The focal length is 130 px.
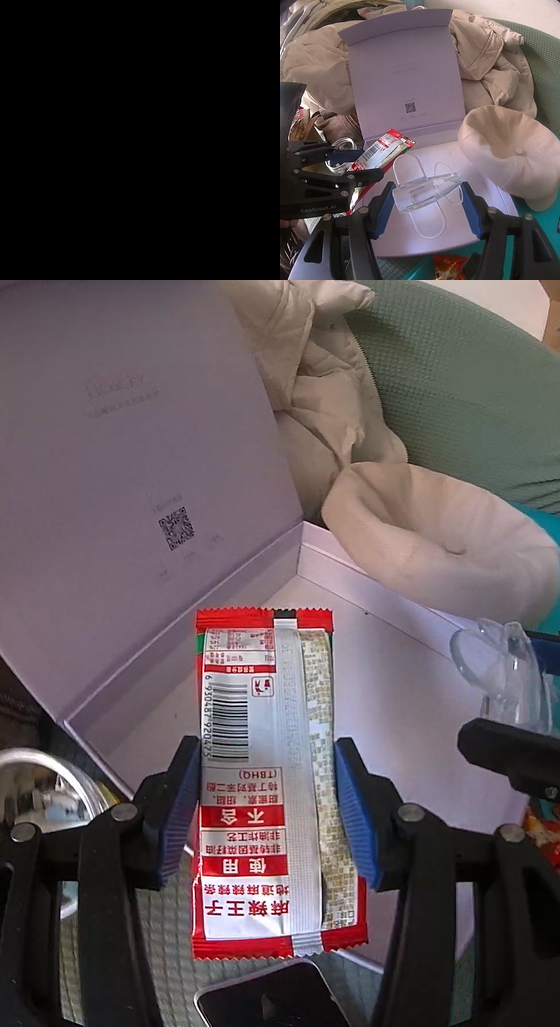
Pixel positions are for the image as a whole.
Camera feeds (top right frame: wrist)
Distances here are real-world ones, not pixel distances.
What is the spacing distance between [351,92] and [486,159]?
0.883 feet

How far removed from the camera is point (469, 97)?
0.879 feet

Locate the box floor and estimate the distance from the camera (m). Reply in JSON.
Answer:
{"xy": [461, 224], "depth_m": 0.168}

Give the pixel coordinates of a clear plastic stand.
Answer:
(424, 189)

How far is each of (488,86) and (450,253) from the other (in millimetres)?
347

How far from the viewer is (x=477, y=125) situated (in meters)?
0.198

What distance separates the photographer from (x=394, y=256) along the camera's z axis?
0.108m

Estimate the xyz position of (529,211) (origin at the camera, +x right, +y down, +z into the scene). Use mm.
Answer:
(196, 125, 149)

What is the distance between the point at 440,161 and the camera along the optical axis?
10.47 inches

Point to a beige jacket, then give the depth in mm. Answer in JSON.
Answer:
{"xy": [489, 54], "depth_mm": 267}

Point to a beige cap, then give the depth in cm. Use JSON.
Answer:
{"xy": [515, 159], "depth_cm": 12.5}

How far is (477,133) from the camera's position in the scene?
0.557ft

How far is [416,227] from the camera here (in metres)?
0.177

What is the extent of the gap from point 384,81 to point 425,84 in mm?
79

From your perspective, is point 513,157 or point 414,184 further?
point 513,157

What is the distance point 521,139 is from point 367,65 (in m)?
0.348

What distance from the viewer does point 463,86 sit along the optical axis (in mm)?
267

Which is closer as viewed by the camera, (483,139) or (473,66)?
(483,139)

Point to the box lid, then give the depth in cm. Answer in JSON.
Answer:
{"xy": [405, 71], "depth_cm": 23.2}

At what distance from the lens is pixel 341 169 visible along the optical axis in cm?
20.6

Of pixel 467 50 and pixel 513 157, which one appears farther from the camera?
pixel 467 50

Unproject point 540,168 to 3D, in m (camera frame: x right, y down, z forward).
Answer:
(0.149, 0.033, 0.111)
